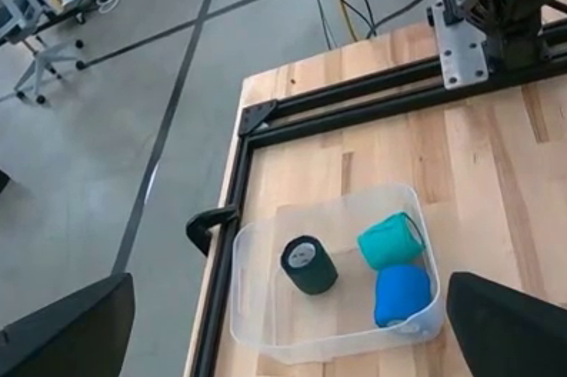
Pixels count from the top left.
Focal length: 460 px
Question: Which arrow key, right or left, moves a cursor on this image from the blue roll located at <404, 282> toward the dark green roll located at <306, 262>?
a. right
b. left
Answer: b.

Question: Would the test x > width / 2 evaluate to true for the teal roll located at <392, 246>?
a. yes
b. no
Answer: a.

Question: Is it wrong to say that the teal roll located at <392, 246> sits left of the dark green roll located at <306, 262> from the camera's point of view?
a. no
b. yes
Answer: b.

